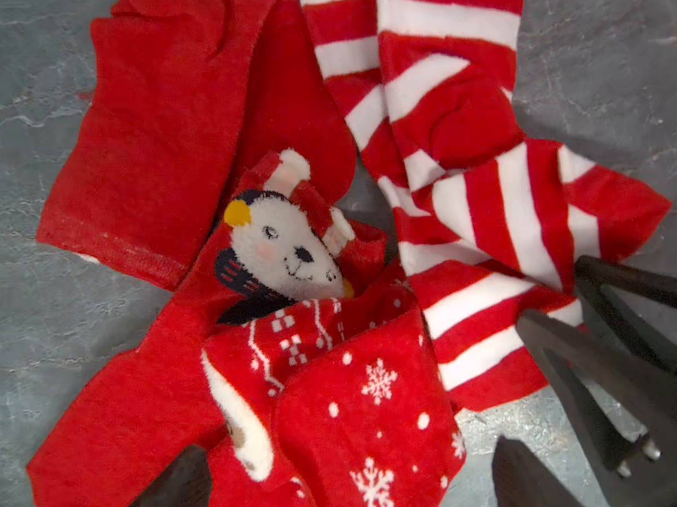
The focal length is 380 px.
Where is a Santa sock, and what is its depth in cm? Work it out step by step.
Location: (210, 86)
Edges: (93, 101), (353, 170)
Size in pixels = √((353 - 93)² + (170 - 101)²) = 269 px
Physical size ≈ 12.5 cm
Depth = focal length · physical size / size in pixels = 380 · 12.5 / 269 = 17.7 cm
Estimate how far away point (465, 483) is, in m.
0.207
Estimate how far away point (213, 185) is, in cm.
16.9
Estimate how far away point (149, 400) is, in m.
0.184
